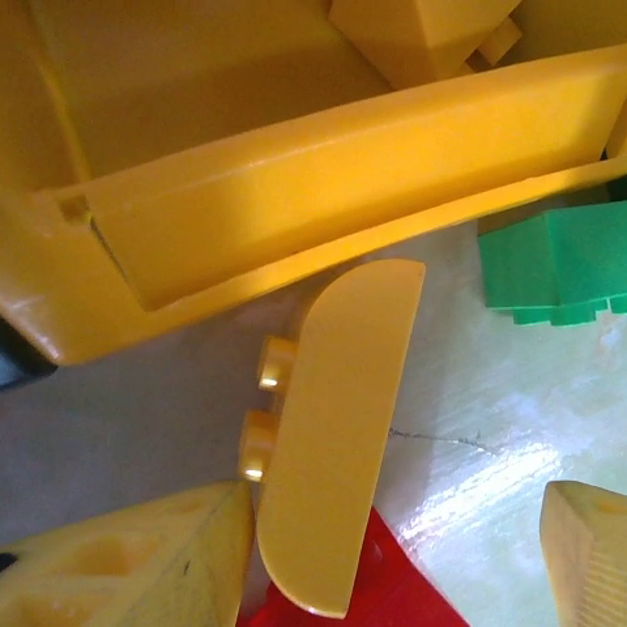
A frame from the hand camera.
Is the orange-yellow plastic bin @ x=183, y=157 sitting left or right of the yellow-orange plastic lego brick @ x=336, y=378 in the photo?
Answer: left
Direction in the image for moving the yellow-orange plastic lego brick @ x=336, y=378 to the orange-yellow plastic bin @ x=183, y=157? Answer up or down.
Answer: up
